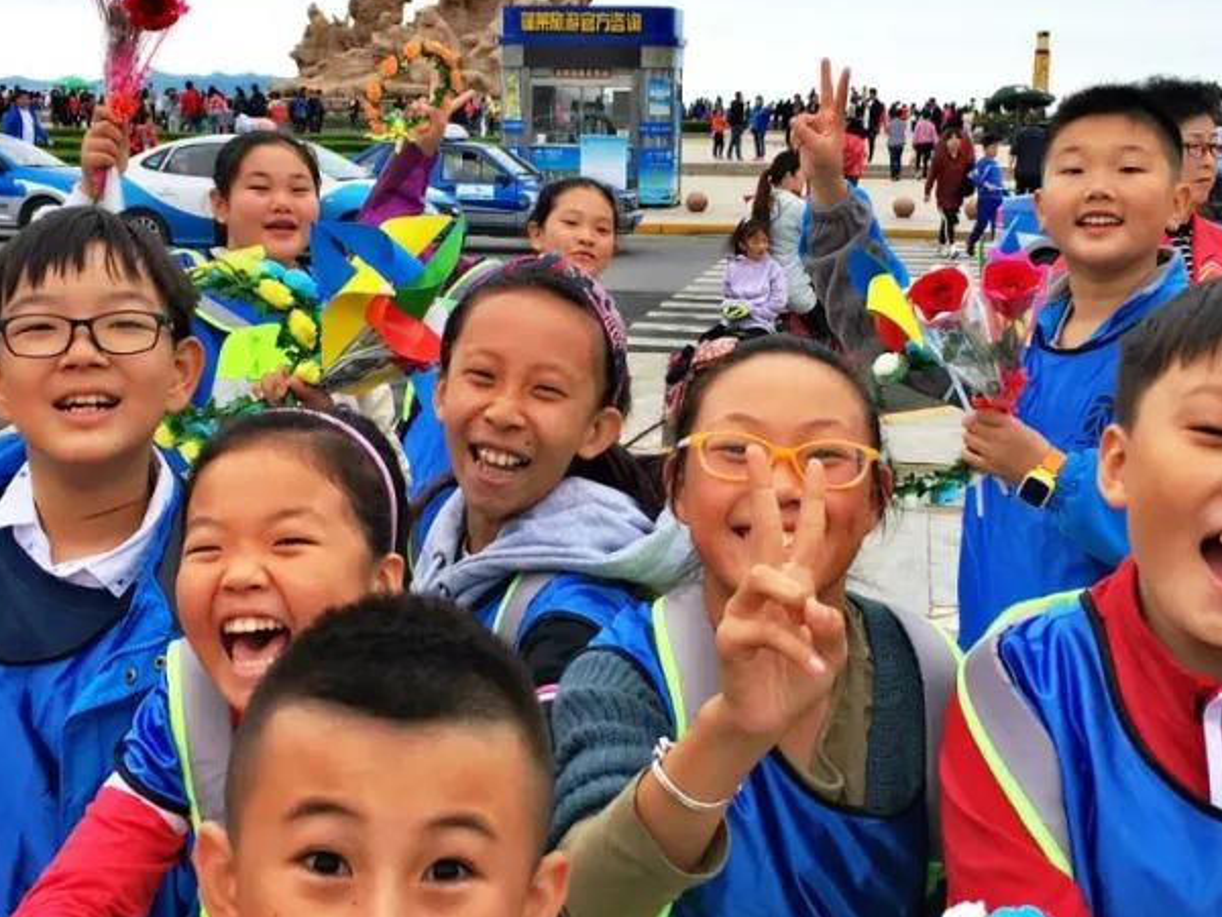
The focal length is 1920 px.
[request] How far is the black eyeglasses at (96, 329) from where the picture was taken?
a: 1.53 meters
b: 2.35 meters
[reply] a: 1.53 meters
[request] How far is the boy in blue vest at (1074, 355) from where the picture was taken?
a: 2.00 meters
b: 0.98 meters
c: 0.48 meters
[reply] a: 2.00 meters
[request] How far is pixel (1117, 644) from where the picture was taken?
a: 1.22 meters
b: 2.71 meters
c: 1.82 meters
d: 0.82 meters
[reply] a: 1.22 meters
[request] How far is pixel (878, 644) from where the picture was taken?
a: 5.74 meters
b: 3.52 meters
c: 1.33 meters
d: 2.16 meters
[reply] c: 1.33 meters
